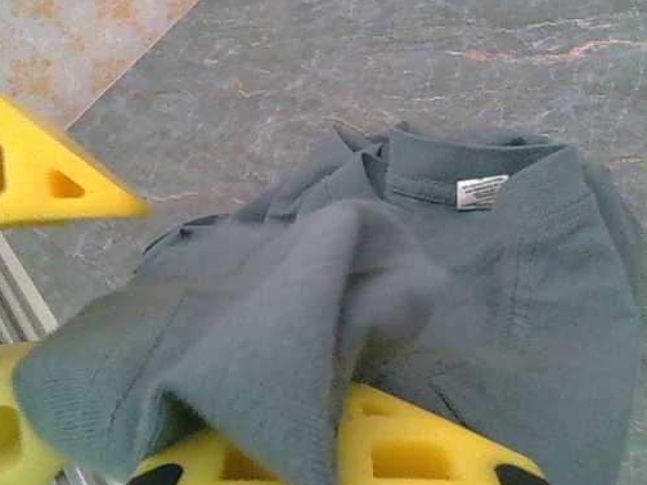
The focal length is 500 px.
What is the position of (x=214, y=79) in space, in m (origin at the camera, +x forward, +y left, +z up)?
(0.519, 0.114, 0.171)

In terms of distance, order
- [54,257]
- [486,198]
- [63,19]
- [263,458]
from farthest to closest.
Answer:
1. [63,19]
2. [54,257]
3. [486,198]
4. [263,458]

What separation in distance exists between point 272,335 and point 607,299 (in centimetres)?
18.0

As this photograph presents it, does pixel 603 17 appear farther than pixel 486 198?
Yes

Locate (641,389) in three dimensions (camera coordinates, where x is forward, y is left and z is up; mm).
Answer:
(253, -162, -75)

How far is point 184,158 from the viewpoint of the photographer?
1.562 ft

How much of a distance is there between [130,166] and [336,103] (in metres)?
0.220

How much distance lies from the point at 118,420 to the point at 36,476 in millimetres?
25

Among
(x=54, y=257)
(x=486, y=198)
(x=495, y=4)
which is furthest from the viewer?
(x=54, y=257)

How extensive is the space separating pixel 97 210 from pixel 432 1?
43.8 cm

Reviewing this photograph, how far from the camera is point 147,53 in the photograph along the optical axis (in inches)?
23.53

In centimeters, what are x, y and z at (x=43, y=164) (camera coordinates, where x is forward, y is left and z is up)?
(8.8, 4.9, 1.4)

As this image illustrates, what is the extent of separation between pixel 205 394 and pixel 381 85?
1.301 feet

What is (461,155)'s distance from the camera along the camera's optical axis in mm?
253

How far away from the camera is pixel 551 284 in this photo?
20.8cm

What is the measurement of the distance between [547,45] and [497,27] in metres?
0.048

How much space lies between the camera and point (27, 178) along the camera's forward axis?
0.086 meters

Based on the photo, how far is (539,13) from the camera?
39.4 cm

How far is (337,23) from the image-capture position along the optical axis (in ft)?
1.589

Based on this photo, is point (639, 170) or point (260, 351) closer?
point (260, 351)

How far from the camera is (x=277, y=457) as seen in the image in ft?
0.192

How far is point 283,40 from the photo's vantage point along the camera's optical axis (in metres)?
0.505
